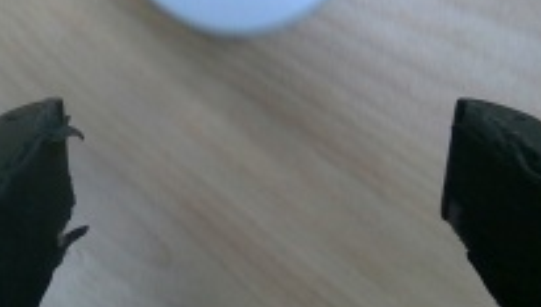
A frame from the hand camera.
Q1. Looking at this photo, what's the depth of the surface at 95,132? (Unit: cm)
A1. About 14.3 cm from the camera.

Q2. Compute the depth of the surface at 111,119 in camera coordinates. (Unit: cm)
A2. It's roughly 14.3 cm from the lens.

Q3. Pick the nearer of the surface at 518,143 and the surface at 216,237.
A3. The surface at 518,143, I think.

Q4. Which is closest to the camera between the surface at 122,119 and the surface at 24,179?
A4. The surface at 24,179, I think.

Q5. Compute the norm of the vector from the surface at 95,132 to the surface at 518,143. (Unit: cm)
A5. 9.9 cm

Q6. Estimate the distance that separates the surface at 111,119 and the surface at 122,119. (Unit: cm)
A6. It's about 0.3 cm.

Q7. The surface at 24,179 and the surface at 216,237: distance? (Unit: cm)
A7. ~8.1 cm

